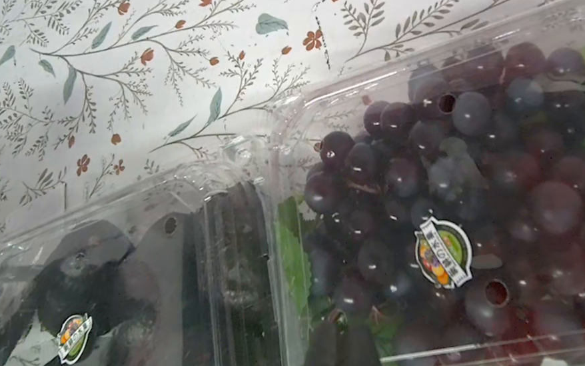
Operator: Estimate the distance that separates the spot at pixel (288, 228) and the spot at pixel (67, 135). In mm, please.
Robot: about 319mm
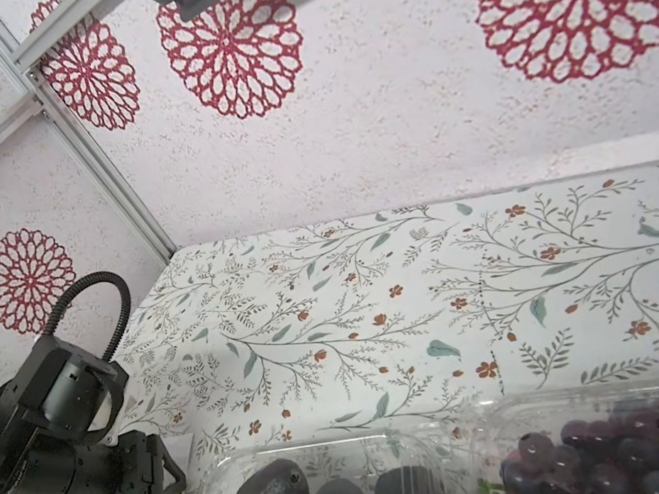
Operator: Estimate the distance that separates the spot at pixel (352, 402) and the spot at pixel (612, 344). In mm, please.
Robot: about 213mm
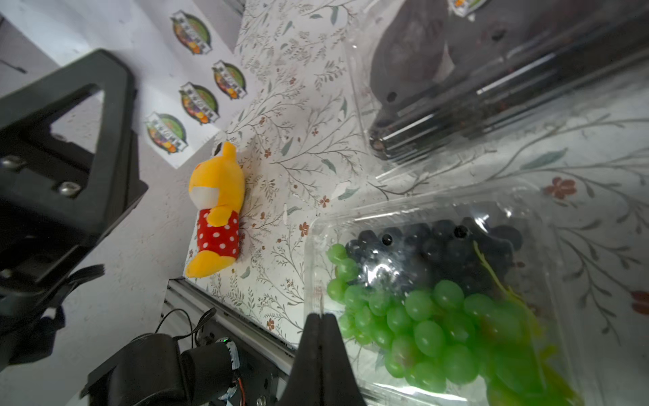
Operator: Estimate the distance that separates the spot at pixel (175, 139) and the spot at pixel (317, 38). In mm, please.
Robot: about 346mm
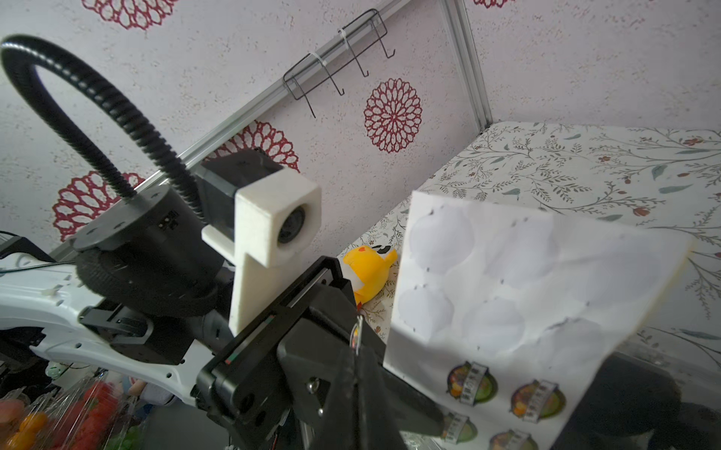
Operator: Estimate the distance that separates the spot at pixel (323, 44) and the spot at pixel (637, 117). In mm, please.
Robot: about 617mm
